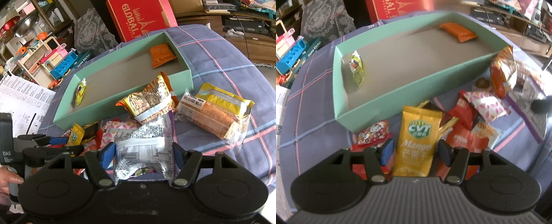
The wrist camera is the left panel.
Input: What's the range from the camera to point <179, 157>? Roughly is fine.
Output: 10 cm
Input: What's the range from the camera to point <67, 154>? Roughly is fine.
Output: 8 cm
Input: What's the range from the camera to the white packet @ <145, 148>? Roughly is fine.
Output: 13 cm
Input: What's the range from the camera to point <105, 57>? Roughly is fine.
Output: 41 cm
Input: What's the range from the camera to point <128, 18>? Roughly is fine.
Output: 57 cm
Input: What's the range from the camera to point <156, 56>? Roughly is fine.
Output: 34 cm
